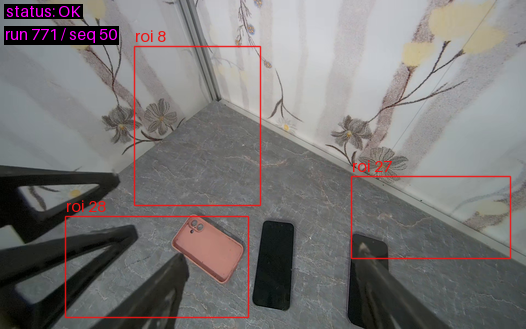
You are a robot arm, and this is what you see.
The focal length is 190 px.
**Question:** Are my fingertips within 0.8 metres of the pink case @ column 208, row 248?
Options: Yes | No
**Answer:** Yes

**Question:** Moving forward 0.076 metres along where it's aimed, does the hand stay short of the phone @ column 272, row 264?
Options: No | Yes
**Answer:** Yes

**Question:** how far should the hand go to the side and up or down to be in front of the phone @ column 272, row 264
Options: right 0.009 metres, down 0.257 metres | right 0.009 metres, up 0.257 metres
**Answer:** right 0.009 metres, down 0.257 metres

